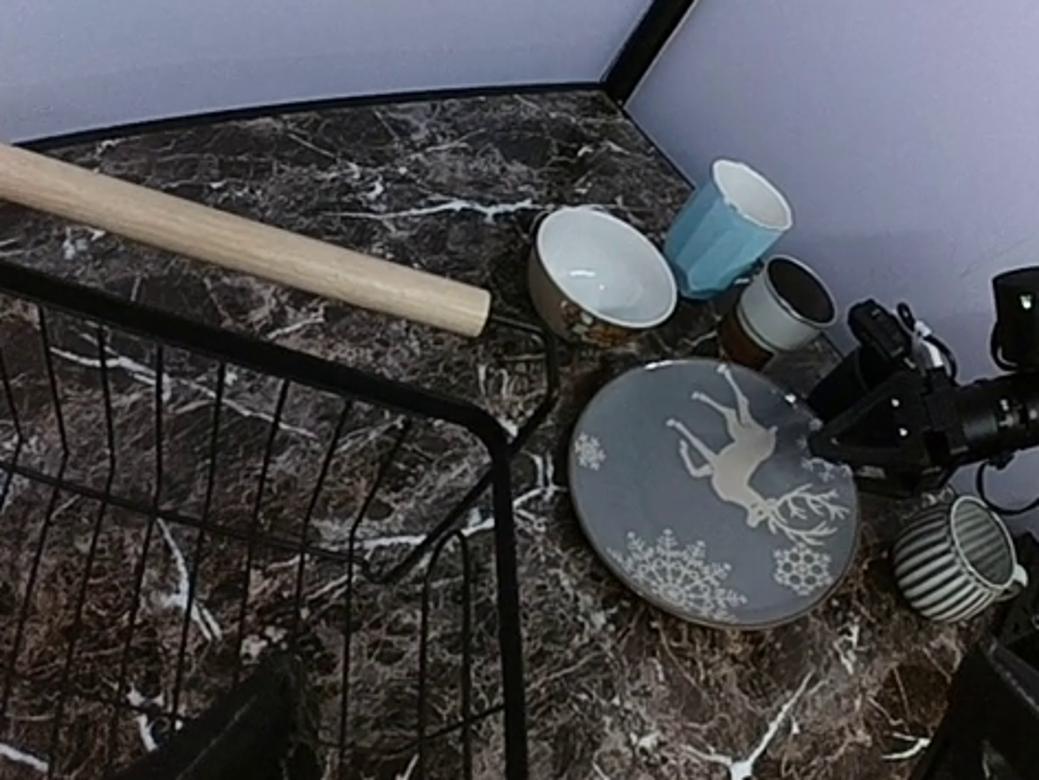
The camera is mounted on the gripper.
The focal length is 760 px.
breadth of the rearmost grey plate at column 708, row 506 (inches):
8.4
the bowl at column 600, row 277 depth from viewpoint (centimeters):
59.3
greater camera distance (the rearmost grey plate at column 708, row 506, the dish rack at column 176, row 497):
rearmost grey plate
